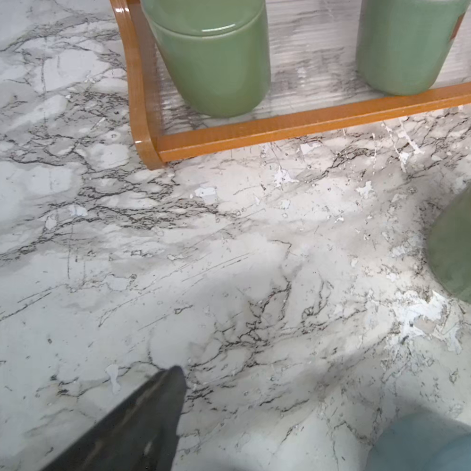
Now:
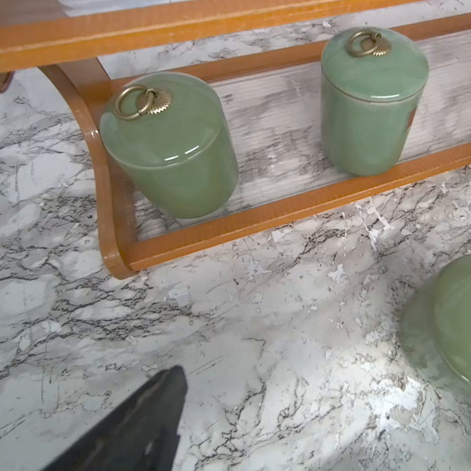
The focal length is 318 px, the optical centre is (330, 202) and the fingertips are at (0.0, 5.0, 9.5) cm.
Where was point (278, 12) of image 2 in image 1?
out of view
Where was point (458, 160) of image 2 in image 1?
out of view
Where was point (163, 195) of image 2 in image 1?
[194, 84]
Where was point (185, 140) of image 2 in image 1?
[224, 16]
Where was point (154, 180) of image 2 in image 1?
[188, 60]
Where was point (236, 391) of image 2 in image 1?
[261, 287]
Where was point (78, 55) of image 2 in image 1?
out of view
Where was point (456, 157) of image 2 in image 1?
out of view
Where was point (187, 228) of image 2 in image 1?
[216, 128]
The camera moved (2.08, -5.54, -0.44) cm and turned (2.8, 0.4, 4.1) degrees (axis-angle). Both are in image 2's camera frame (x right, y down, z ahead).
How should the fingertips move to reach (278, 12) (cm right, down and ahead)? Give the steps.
Match in image 1: out of view, so can't triangulate
Estimated depth ≈ 16.2 cm
Right of the camera ≈ -2.7 cm
Down from the camera ≈ -9.1 cm
Offset = (right, down, depth) - fingertips = (-2.7, -9.1, 16.2) - (0.0, 5.0, 9.5) = (-2.7, -14.1, 6.7) cm
Would the fingertips close on that exact spot? no
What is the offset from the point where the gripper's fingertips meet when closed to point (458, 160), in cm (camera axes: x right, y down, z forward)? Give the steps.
Match in image 1: out of view, so can't triangulate
Estimated depth ≈ 30.0 cm
Right of the camera ≈ 12.0 cm
Down from the camera ≈ -3.8 cm
Offset = (right, down, depth) - fingertips = (12.0, -3.8, 30.0) - (0.0, 5.0, 9.5) = (12.0, -8.8, 20.5) cm
Would the fingertips close on that exact spot? no
